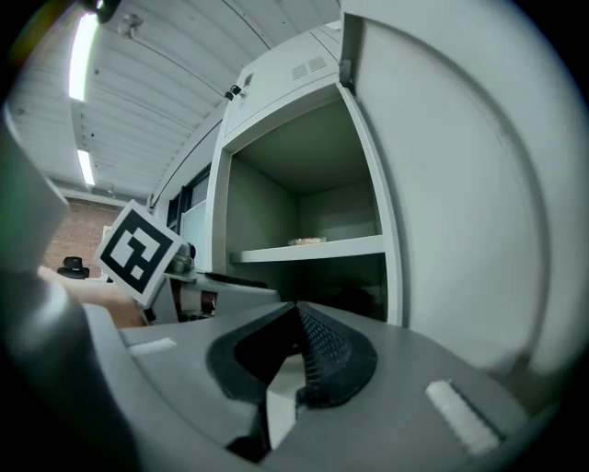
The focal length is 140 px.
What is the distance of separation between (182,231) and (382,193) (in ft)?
9.46

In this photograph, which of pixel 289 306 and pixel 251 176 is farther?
pixel 251 176

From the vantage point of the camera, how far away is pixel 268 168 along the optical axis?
33.0cm

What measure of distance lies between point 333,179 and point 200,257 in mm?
1961

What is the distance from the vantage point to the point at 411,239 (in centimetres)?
8.4

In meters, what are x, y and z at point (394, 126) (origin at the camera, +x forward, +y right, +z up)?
(0.081, 0.079, 0.086)

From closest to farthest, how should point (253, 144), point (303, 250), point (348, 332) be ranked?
point (348, 332) → point (303, 250) → point (253, 144)

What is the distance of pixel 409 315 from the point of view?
80 mm

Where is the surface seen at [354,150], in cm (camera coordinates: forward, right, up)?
(27.8, 13.6, 19.2)

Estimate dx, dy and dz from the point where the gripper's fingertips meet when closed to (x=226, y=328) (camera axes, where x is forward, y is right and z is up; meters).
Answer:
(-0.046, -0.029, 0.003)

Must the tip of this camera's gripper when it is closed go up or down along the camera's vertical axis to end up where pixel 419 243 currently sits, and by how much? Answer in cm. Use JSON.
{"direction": "up", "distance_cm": 4.6}

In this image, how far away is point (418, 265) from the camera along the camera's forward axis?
0.259 feet

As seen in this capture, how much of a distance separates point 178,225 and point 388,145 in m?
2.92

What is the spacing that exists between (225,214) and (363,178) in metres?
0.43

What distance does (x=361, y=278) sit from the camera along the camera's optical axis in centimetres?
43.9

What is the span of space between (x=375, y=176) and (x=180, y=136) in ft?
8.34

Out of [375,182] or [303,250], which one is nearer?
[375,182]

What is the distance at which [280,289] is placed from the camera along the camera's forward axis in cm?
38.2

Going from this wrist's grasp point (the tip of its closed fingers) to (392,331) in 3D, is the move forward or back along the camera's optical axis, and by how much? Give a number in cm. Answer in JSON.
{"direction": "back", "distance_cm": 4.8}

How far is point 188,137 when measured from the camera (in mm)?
1463

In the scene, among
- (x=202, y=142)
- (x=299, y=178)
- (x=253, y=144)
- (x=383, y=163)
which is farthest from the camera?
(x=202, y=142)

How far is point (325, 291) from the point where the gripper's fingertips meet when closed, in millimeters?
435

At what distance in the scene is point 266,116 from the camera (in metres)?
0.18

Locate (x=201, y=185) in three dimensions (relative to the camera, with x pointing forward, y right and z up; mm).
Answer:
(1973, -1566, 805)

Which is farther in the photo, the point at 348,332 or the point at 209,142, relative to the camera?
the point at 209,142

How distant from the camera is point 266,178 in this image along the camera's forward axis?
377 mm

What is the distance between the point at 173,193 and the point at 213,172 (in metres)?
3.32
